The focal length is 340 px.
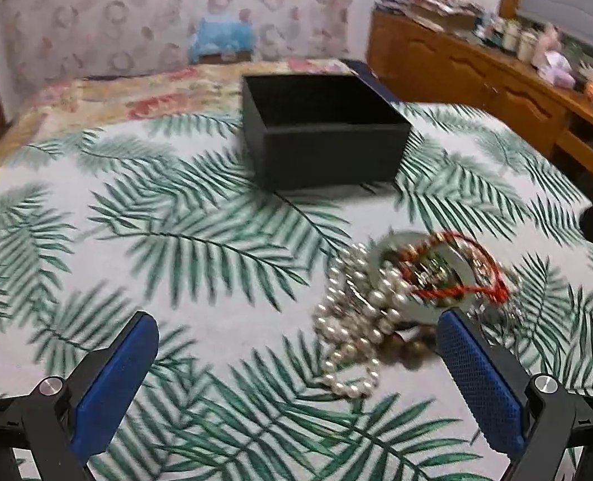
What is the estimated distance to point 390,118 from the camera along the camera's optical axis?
294 millimetres

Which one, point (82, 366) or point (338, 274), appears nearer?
point (82, 366)

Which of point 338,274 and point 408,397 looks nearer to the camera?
point 408,397

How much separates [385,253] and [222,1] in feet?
6.83

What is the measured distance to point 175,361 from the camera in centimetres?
17.4

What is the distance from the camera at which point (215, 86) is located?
1.18m

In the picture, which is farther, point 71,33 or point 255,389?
point 71,33

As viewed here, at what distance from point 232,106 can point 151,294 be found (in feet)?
3.25

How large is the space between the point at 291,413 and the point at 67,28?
7.411 ft

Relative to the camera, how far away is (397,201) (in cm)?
28.8

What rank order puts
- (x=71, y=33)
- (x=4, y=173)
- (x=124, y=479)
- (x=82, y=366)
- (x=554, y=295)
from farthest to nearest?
1. (x=71, y=33)
2. (x=4, y=173)
3. (x=554, y=295)
4. (x=124, y=479)
5. (x=82, y=366)

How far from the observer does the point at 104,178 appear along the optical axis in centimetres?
27.7

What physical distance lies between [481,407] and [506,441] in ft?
0.06

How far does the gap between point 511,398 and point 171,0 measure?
2187 millimetres

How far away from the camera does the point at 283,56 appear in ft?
6.46

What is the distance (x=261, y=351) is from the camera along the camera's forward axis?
18.4 cm

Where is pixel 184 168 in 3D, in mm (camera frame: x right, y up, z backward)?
(-102, 65, -297)

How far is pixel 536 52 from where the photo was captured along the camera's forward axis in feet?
3.75

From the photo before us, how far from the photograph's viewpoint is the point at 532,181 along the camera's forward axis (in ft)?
1.11

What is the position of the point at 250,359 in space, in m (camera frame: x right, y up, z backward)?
(-0.025, -0.066, -0.181)

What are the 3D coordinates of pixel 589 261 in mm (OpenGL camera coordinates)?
(292, -28, -250)

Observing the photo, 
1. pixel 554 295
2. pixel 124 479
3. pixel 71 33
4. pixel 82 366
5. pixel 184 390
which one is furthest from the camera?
pixel 71 33

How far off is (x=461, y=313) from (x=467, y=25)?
1.96 meters
